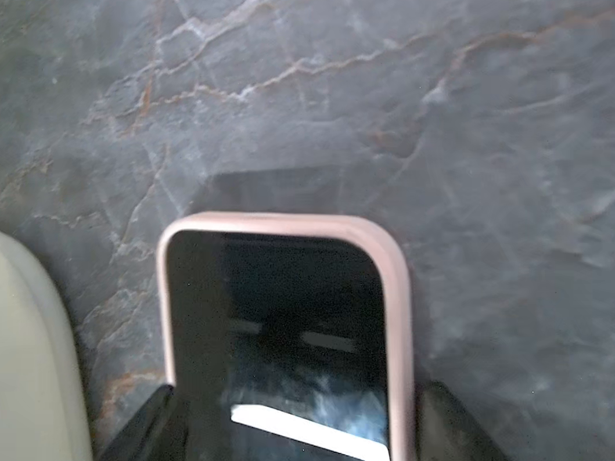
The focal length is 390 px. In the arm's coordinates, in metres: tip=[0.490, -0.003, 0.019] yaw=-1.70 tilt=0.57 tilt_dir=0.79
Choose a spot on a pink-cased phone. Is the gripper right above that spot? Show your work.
Pink-cased phone: at (350, 229)
Spot straight below the gripper: (317, 385)
Gap right in the picture ≈ 0.009 m
Gap up in the picture ≈ 0.040 m
Picture right, in the arm's axes = (cos(yaw), sin(yaw)) = (cos(-1.70), sin(-1.70)) = (-0.129, -0.992)
Picture up, in the arm's axes = (-sin(yaw), cos(yaw)) = (0.992, -0.129)
Move = gap right * picture right + gap up * picture up = 0.009 * (-0.129, -0.992) + 0.040 * (0.992, -0.129) = (0.039, -0.014) m
New position = tip + move = (0.490, -0.003) + (0.039, -0.014) = (0.529, -0.017) m
Distance to move = sqrt(0.039^2 + (-0.014)^2) = 0.041 m
Lined up (within 0.02 m)? 0.041 >= 0.02, so no
